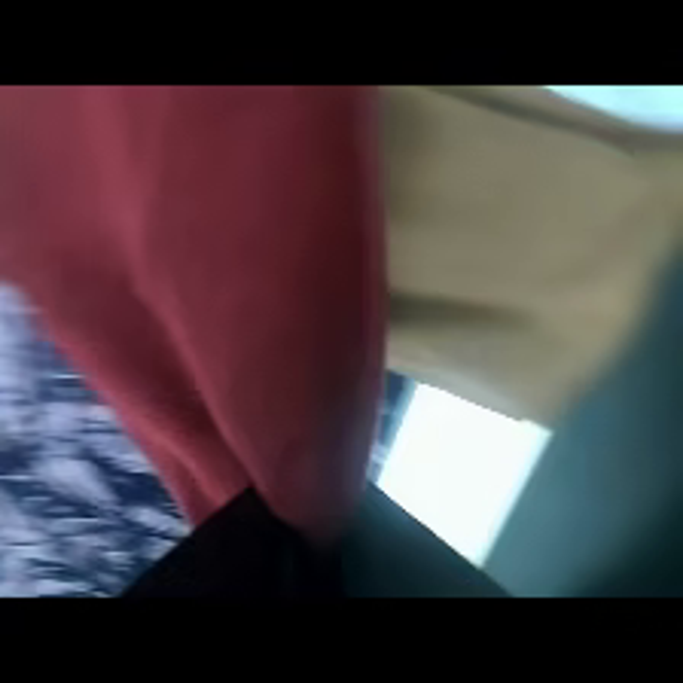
What's the depth to the spot at <86, 516>? Roughly is fine.
24 inches.
Camera distance of the spot at <260, 495>? Roughly is fine.
5 inches.
What's the range from the camera to the spot at <68, 519>? Roughly is fine.
24 inches.
Along the viewing direction, how far away is the spot at <108, 455>? Roughly is fine.
22 inches.
Depth to the spot at <394, 489>, please. Roughly is fine.
19 inches.
the depth at the spot at <449, 425>? Roughly is fine.
17 inches.
